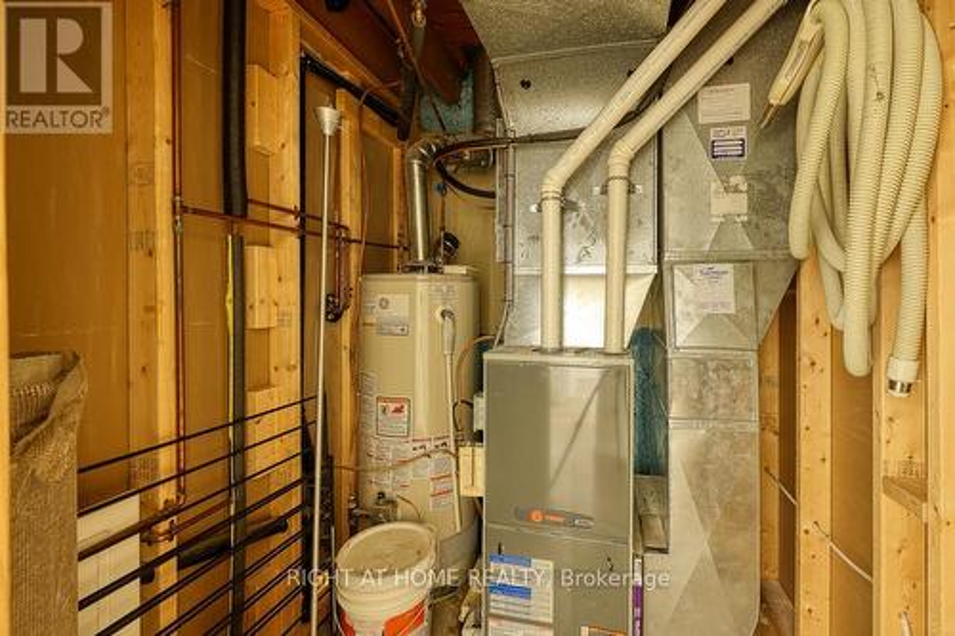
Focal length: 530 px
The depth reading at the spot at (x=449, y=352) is 217cm.
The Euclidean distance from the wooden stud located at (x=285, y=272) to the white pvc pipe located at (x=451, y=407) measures 84cm.
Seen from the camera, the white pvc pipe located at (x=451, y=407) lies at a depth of 215cm.
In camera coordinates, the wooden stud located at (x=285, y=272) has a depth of 196cm.
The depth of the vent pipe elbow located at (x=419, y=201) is 240cm.
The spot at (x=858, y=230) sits 131cm from the camera.
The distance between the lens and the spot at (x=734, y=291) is 174cm.
